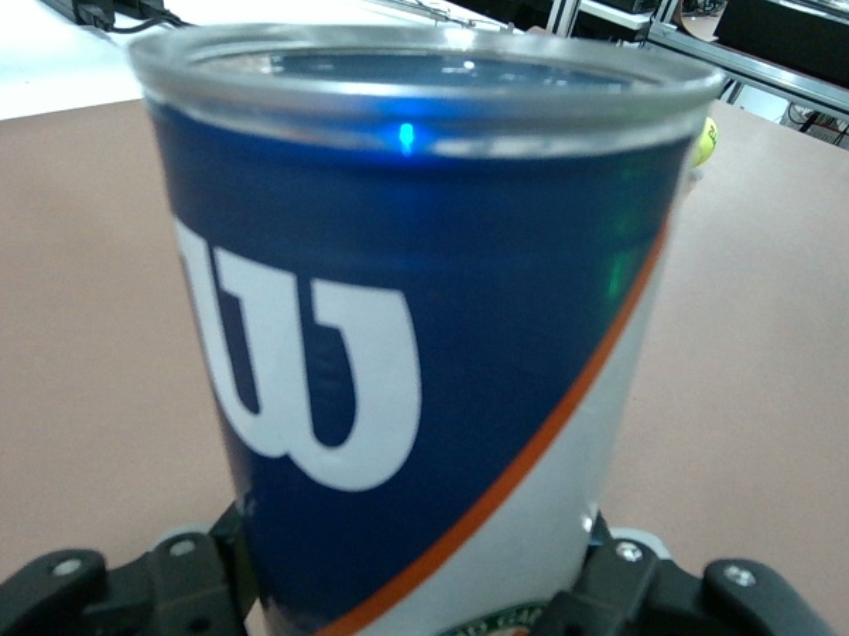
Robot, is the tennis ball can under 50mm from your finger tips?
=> no
